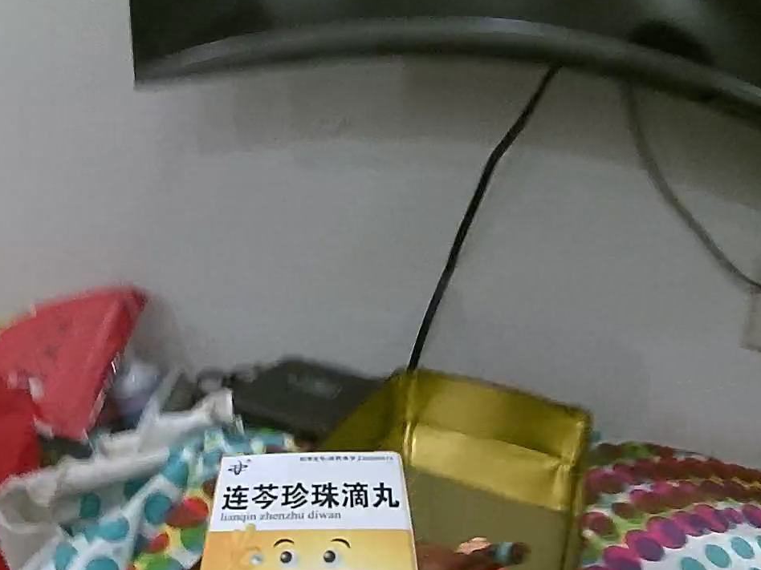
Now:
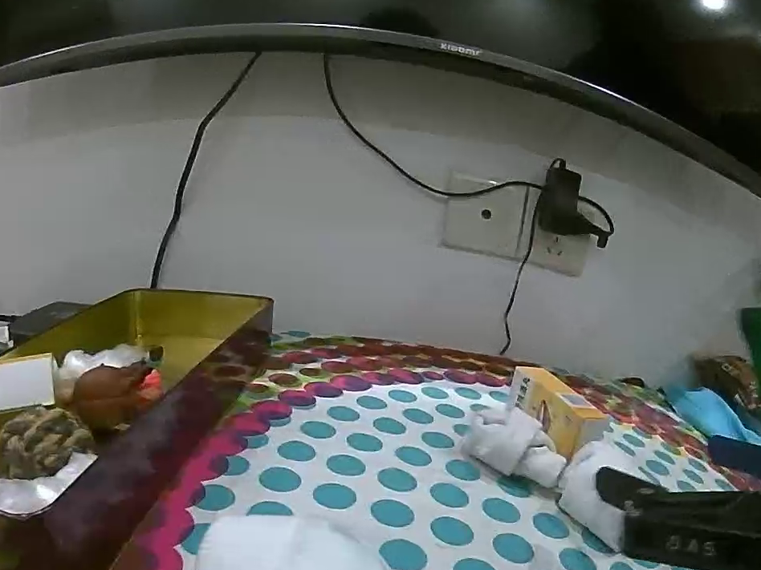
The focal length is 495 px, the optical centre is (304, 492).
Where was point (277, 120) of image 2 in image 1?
[576, 162]
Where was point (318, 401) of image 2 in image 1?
[644, 568]
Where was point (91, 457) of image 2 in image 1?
out of view
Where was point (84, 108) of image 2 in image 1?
[315, 114]
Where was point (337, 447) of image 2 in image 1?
out of view
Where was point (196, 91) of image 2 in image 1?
[470, 108]
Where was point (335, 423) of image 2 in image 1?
out of view
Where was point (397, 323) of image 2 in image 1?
[689, 430]
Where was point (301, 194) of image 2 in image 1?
[605, 263]
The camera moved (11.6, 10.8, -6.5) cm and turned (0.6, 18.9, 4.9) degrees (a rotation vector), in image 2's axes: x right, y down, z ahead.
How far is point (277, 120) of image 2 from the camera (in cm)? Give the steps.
Match in image 1: (576, 162)
Lens distortion: too large to triangulate
Estimated depth ≈ 39.3 cm
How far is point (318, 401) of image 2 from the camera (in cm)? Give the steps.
Match in image 1: (644, 568)
Lens distortion: too large to triangulate
Estimated depth ≈ 38.0 cm
